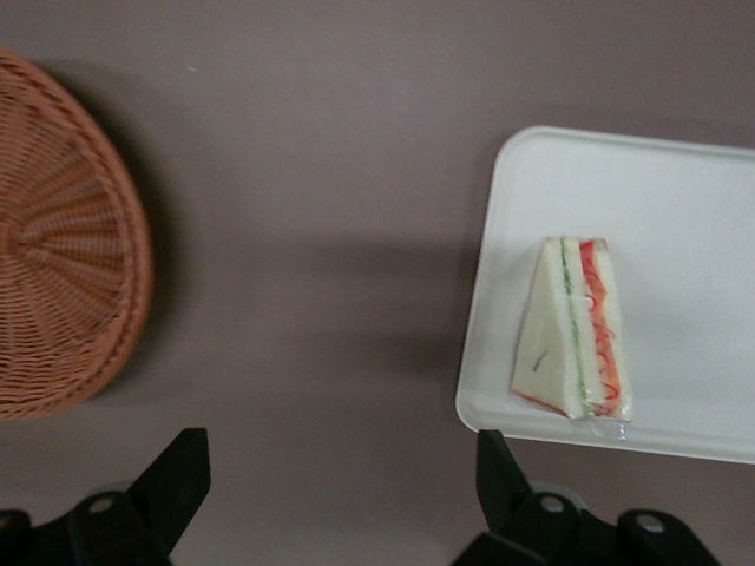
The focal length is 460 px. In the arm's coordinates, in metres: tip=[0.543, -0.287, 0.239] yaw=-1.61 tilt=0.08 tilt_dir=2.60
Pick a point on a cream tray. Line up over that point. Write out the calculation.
Cream tray: pixel (683, 212)
Spot straight below the gripper: (375, 286)
Gap right in the image: about 0.247 m
Gap up in the image: about 0.061 m
Image right, in the arm's axes = (cos(yaw), sin(yaw)) = (cos(-1.61), sin(-1.61)) = (-0.039, -0.999)
Image up, in the arm's axes = (-sin(yaw), cos(yaw)) = (0.999, -0.039)
Move = gap right * image right + gap up * image up = 0.247 * (-0.039, -0.999) + 0.061 * (0.999, -0.039) = (0.051, -0.249) m
New position = tip + move = (0.543, -0.287) + (0.051, -0.249) = (0.594, -0.536) m
Length of the move = sqrt(0.051^2 + (-0.249)^2) = 0.254 m
Lined up already (within 0.02 m)? 0.254 >= 0.02, so no
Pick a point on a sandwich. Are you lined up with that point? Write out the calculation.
Sandwich: pixel (575, 330)
Spot straight below the gripper: (375, 286)
Gap right in the image: about 0.143 m
Gap up in the image: about -0.015 m
Image right, in the arm's axes = (cos(yaw), sin(yaw)) = (cos(-1.61), sin(-1.61)) = (-0.039, -0.999)
Image up, in the arm's axes = (-sin(yaw), cos(yaw)) = (0.999, -0.039)
Move = gap right * image right + gap up * image up = 0.143 * (-0.039, -0.999) + (-0.015) * (0.999, -0.039) = (-0.021, -0.142) m
New position = tip + move = (0.543, -0.287) + (-0.021, -0.142) = (0.522, -0.429) m
Length of the move = sqrt((-0.021)^2 + (-0.142)^2) = 0.144 m
Lined up (within 0.02 m)? 0.144 >= 0.02, so no
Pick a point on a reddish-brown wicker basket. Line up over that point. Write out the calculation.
Reddish-brown wicker basket: pixel (59, 258)
Spot straight below the gripper: (375, 286)
Gap right in the image: about -0.259 m
Gap up in the image: about 0.027 m
Image right, in the arm's axes = (cos(yaw), sin(yaw)) = (cos(-1.61), sin(-1.61)) = (-0.039, -0.999)
Image up, in the arm's axes = (-sin(yaw), cos(yaw)) = (0.999, -0.039)
Move = gap right * image right + gap up * image up = -0.259 * (-0.039, -0.999) + 0.027 * (0.999, -0.039) = (0.037, 0.258) m
New position = tip + move = (0.543, -0.287) + (0.037, 0.258) = (0.580, -0.029) m
Length of the move = sqrt(0.037^2 + 0.258^2) = 0.261 m
Lined up already (within 0.02 m)? 0.261 >= 0.02, so no
